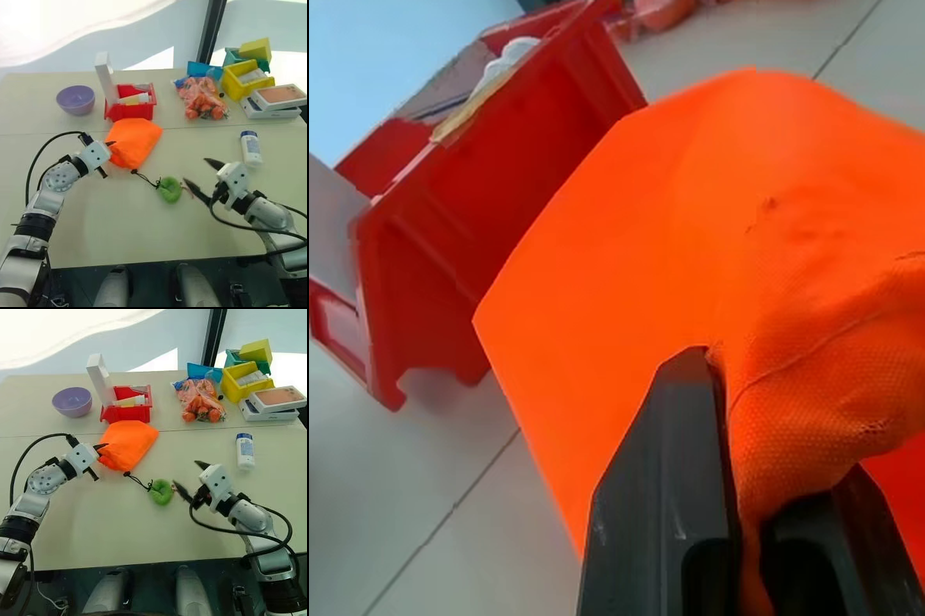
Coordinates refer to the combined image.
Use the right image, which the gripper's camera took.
farther one between the spot at pixel (766, 196) and the spot at pixel (864, 408):
The spot at pixel (766, 196).
the fabric near (892, 337) / the spot at pixel (731, 335) distance:
18 millimeters.
the spot at pixel (731, 335) depth:
73 millimeters.
distance from camera to the fabric near (892, 337):
63 millimeters.
the spot at pixel (804, 424) depth:
60 millimeters.
the spot at pixel (603, 529) distance from viewpoint:
60 millimeters.
nearer of the spot at pixel (562, 102) and the spot at pixel (894, 357):
The spot at pixel (894, 357).
